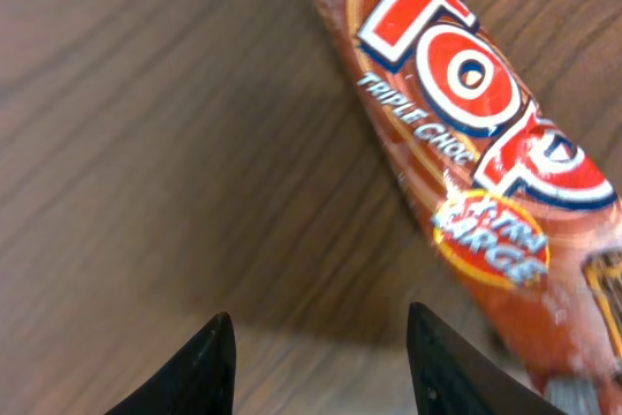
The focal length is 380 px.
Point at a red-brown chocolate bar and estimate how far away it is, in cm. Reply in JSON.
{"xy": [533, 229], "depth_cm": 9.4}
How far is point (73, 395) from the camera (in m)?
0.149
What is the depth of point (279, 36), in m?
0.148
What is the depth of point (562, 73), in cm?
12.7
